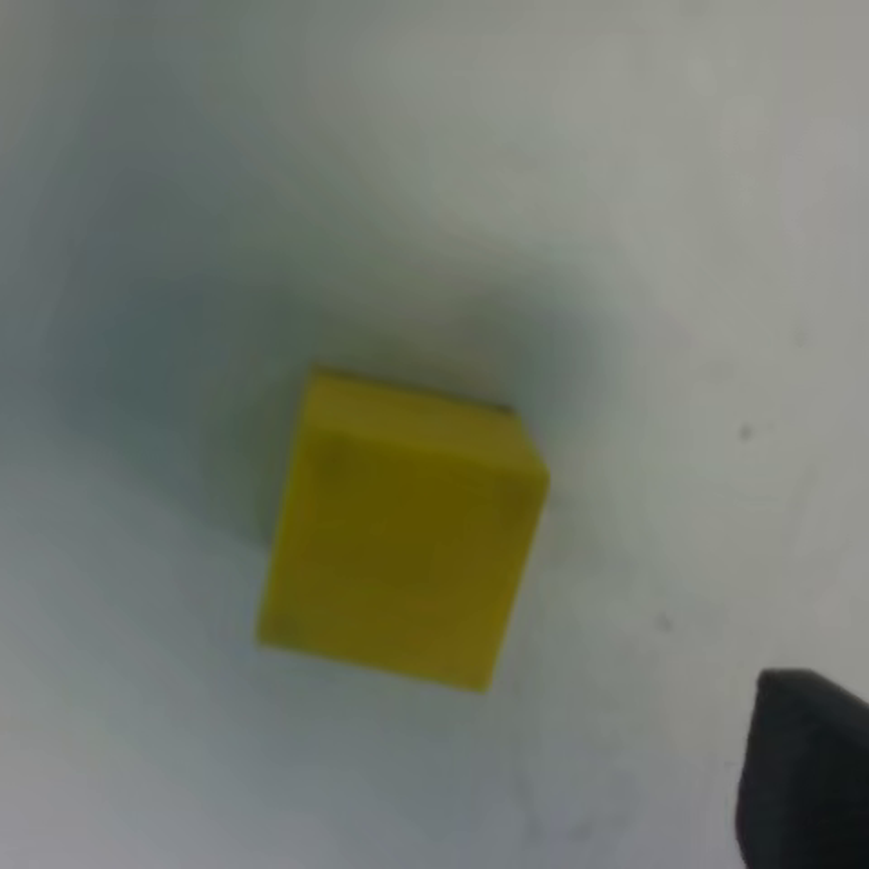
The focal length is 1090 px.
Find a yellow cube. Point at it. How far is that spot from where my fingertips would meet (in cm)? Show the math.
Where the fingertips would meet: pixel (358, 708), depth ~ 12.4 cm
Yellow cube: pixel (402, 533), depth ~ 14.9 cm
Ahead = object depth - fingertip depth = 14.9 - 12.4 = 2.5 cm
Right of the fingertips ~ 0.7 cm
Down from the fingertips ~ -1.8 cm
Distance = sqrt(ahead**2 + right**2 + down**2) = sqrt(2.5**2 + 0.7**2 + (-1.8)**2) = 3.2 cm
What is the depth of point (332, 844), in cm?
19.1
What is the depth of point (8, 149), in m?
0.17
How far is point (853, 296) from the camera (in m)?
0.16
